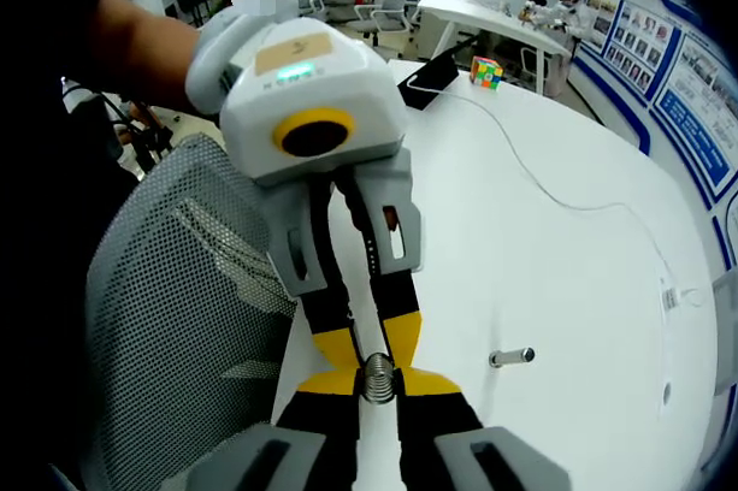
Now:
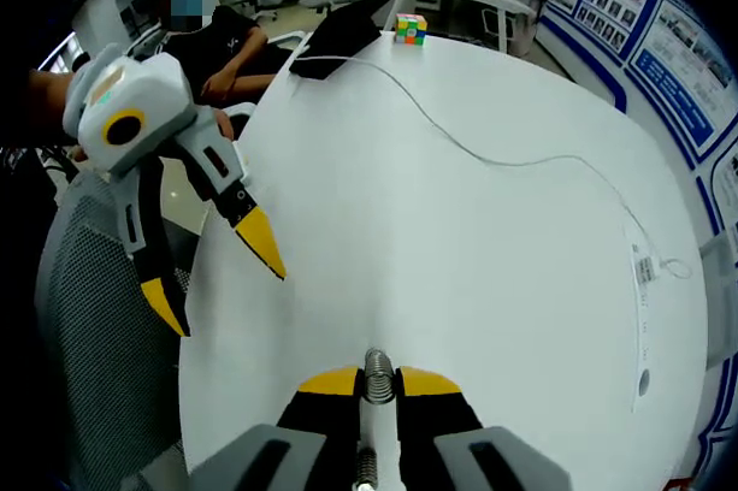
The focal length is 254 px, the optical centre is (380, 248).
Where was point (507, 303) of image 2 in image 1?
[583, 320]
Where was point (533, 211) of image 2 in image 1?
[597, 248]
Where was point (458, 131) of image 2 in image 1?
[541, 177]
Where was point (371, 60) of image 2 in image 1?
[460, 99]
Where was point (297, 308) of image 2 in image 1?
[433, 318]
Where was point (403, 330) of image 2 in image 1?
[518, 338]
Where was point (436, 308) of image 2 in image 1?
[539, 321]
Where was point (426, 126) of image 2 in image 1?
[518, 170]
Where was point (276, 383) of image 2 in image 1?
hidden
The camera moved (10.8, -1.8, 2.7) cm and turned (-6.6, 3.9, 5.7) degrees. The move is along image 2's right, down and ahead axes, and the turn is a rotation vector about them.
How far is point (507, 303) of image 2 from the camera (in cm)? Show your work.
In image 1: (583, 320)
Lens distortion: too large to triangulate
Depth by eye ≈ 21.2 cm
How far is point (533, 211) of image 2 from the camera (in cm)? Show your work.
In image 1: (597, 248)
Lens distortion: too large to triangulate
Depth by eye ≈ 25.0 cm
